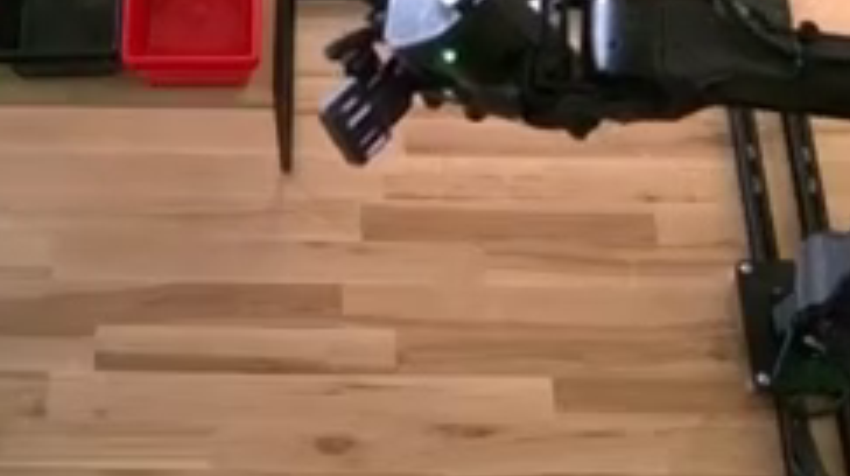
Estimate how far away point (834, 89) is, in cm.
63.2
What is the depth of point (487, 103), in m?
0.713
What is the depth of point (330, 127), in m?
0.753
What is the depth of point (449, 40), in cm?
63.3
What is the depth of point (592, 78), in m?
0.649
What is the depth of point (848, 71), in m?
0.635
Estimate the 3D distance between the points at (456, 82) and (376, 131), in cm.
6.6
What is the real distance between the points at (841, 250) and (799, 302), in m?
0.061
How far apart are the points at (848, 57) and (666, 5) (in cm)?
10.7
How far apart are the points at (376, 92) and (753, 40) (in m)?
0.236
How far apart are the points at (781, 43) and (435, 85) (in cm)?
21.4
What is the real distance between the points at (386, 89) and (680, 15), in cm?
20.3
